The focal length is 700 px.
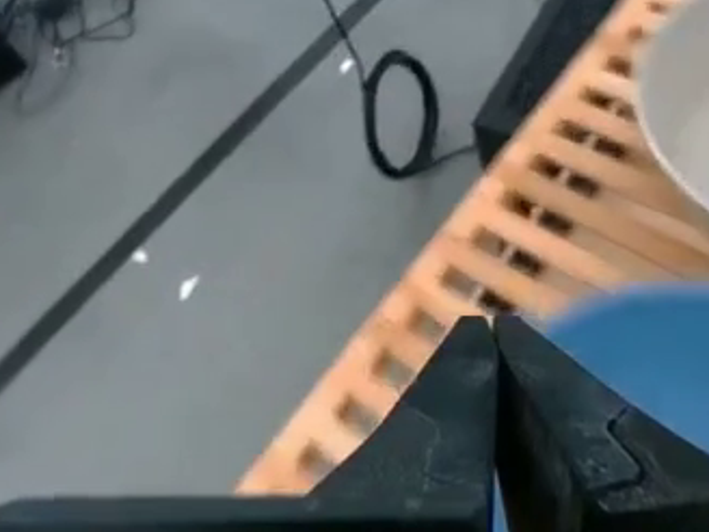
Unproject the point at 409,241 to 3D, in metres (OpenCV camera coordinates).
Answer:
(0.126, -0.056, 1.548)

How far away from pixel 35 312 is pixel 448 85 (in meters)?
1.137

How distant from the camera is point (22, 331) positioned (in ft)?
5.757

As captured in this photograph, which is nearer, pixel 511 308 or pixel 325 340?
pixel 511 308

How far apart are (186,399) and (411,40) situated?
1061mm

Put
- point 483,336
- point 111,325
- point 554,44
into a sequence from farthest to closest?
point 111,325, point 554,44, point 483,336

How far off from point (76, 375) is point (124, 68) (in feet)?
3.132

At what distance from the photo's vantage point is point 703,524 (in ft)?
0.131

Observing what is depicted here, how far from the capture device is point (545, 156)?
14.27 inches

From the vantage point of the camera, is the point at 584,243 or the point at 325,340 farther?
the point at 325,340

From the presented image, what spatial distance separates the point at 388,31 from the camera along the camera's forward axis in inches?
74.20

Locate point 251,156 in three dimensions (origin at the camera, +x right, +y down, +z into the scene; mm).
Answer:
(-255, -279, 1814)

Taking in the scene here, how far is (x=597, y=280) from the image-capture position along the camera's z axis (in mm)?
321

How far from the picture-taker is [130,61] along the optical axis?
213.2 centimetres

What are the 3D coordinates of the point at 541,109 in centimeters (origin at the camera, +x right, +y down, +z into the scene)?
(10.4, -8.7, 37.6)

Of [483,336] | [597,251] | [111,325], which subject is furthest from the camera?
[111,325]

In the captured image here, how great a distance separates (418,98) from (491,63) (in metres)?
0.233

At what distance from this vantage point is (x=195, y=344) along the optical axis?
5.222 feet

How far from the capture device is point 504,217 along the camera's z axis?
1.152ft

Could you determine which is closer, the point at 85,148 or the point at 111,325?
the point at 111,325

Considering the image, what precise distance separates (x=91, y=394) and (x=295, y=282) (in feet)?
1.634

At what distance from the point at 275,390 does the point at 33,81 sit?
4.456ft

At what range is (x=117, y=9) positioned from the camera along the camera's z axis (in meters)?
2.275
